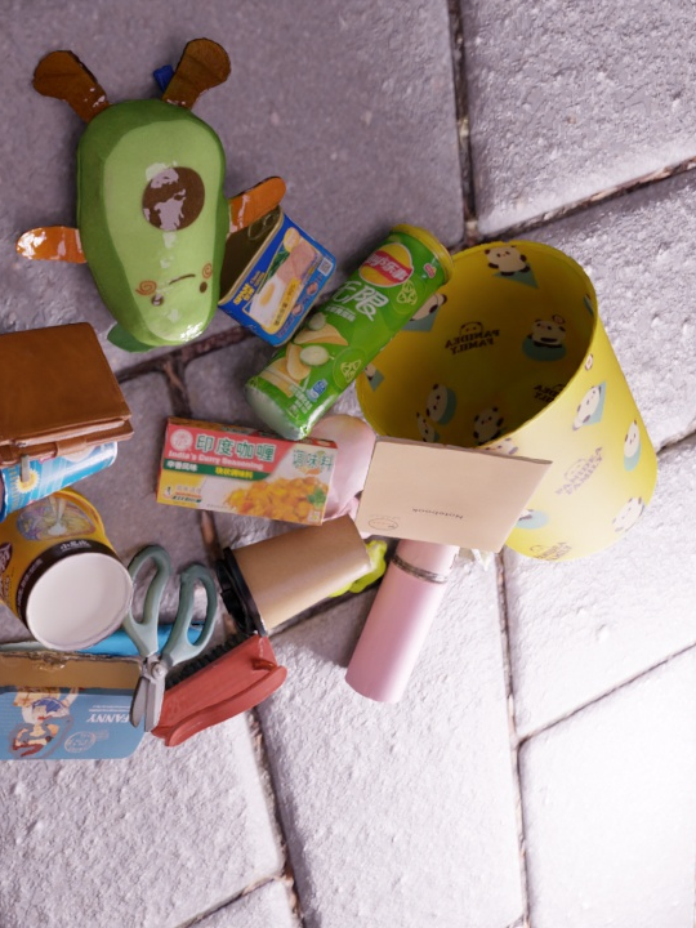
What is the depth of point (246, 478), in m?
1.062
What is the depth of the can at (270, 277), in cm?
102.4
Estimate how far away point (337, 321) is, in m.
1.026
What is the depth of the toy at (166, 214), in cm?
93.2
